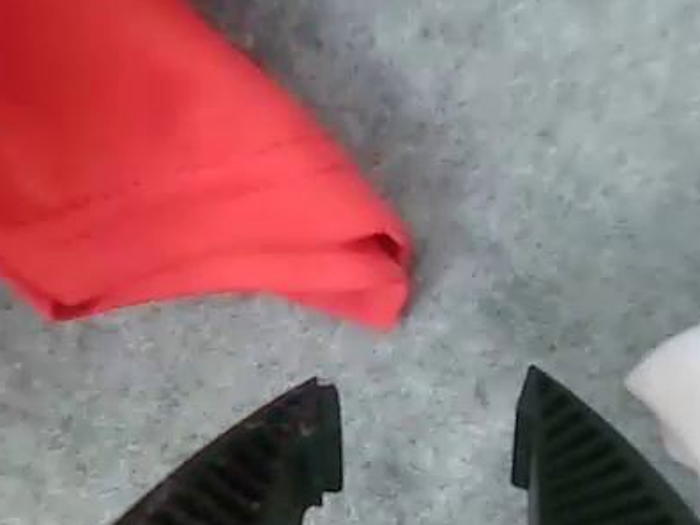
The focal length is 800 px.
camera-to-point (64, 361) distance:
16 cm.
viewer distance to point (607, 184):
15 cm.
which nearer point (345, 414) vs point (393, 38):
Point (393, 38).
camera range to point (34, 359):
16 cm.
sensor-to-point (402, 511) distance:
17 cm.
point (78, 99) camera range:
14 cm.
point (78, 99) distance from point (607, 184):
9 cm.
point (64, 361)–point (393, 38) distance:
9 cm.
